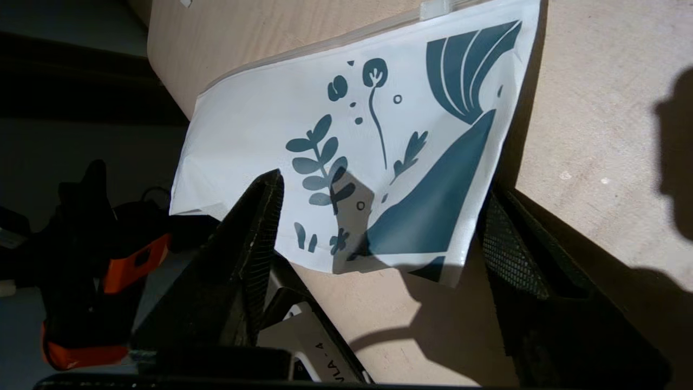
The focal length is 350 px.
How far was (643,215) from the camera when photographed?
0.103 m

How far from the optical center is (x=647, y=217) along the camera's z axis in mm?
102

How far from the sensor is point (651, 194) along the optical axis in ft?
0.332

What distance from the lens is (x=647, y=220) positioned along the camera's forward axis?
0.102 metres

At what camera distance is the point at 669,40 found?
9.5cm
